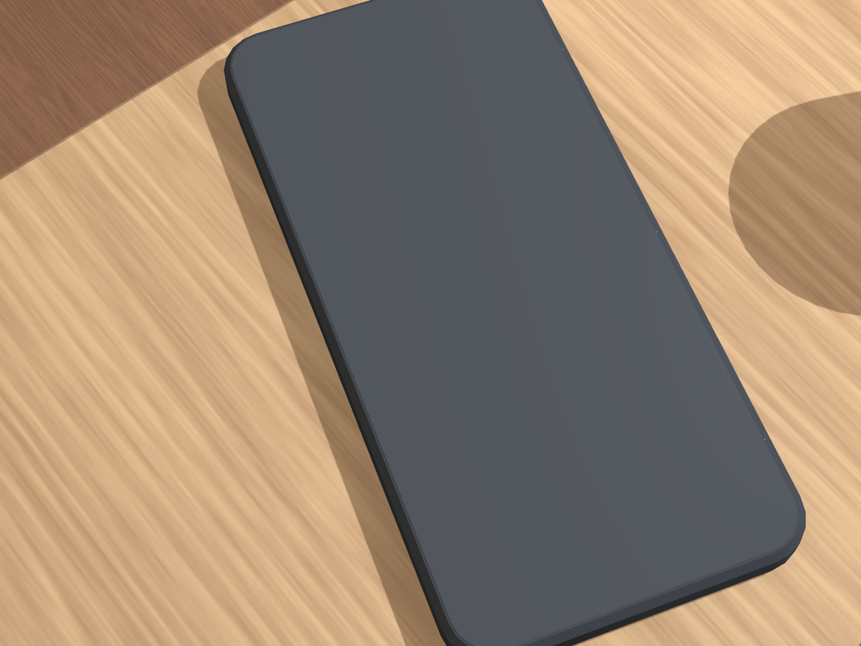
| lens-to-spot at (549, 143) distance (cm) | 36 |
| far object the spot at (367, 607) vs the spot at (278, 0) | spot at (278, 0) |
| distance camera to the spot at (500, 31) (cm) | 37 |
| real distance the spot at (278, 0) to the spot at (367, 607) (cm) | 133 |
| the spot at (253, 113) z-depth (cm) | 36 |
